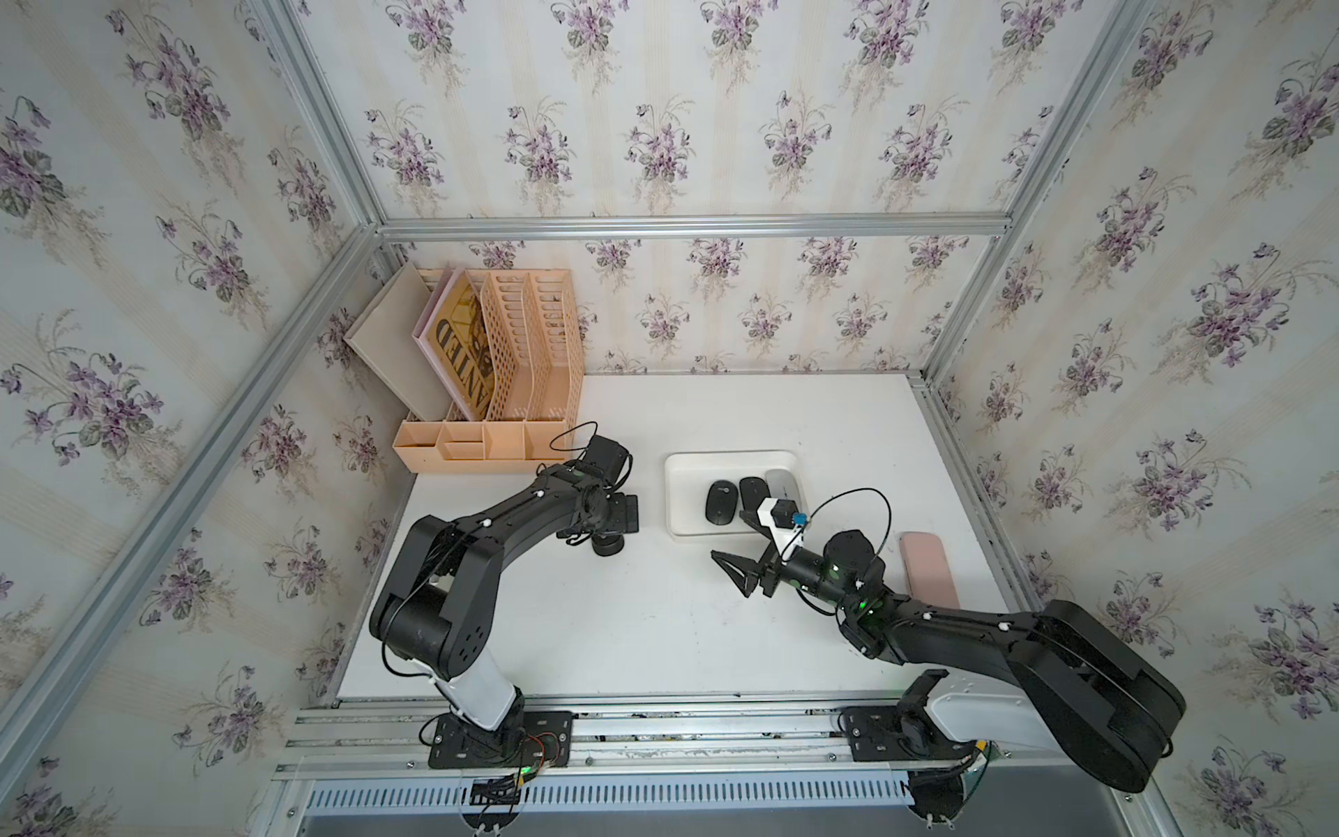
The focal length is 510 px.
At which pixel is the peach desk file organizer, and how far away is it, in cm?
(484, 369), 106.6 cm
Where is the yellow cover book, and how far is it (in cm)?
(456, 337), 96.6 cm
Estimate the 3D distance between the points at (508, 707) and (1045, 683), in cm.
57.8
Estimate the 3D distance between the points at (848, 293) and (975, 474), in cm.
48.3
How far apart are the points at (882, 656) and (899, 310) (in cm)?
78.2
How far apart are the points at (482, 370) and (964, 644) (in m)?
0.943
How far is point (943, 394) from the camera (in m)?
1.248
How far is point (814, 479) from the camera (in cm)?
105.0
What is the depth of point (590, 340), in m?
1.199
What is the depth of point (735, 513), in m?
0.973
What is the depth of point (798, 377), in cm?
126.0
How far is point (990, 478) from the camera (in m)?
1.073
